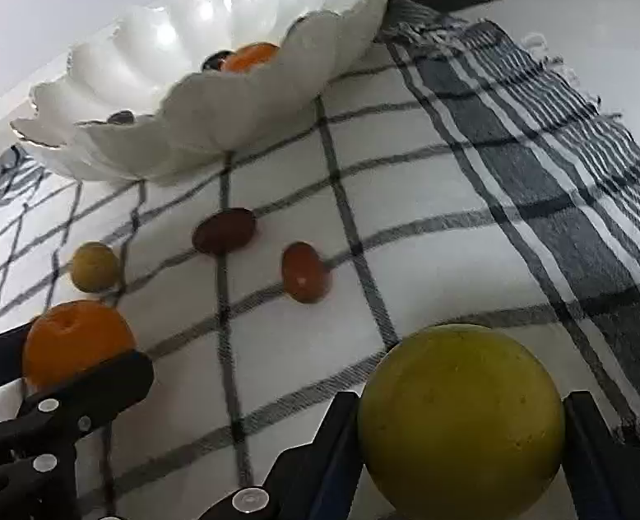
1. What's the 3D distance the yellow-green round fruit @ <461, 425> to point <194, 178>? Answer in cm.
24.0
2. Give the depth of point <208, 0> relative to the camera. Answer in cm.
42.0
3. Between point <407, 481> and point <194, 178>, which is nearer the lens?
point <407, 481>
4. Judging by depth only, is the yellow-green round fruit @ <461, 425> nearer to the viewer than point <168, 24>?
yep
